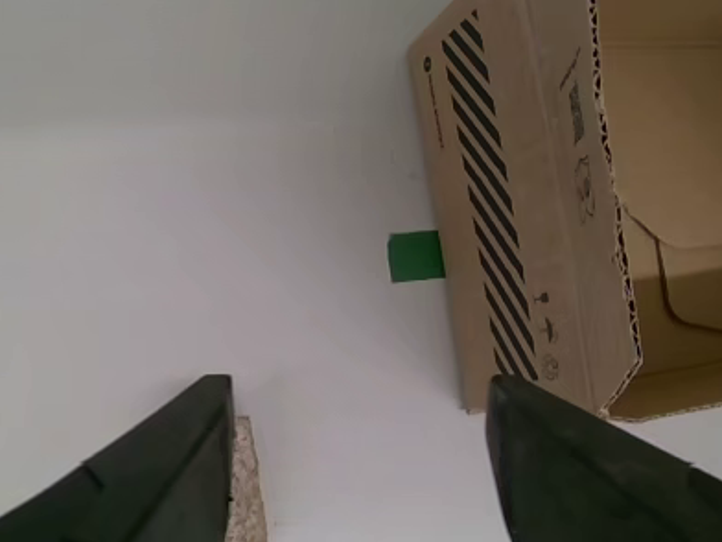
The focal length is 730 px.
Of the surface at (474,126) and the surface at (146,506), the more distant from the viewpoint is the surface at (474,126).
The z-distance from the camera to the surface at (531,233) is 30.6 cm.
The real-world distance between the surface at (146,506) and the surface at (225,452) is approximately 2.9 cm.
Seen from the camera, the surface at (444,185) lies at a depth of 37.1 cm.
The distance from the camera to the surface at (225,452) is 9.2 cm.
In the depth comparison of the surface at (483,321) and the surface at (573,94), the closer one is the surface at (573,94).
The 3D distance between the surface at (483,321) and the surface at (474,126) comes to 9.1 cm.
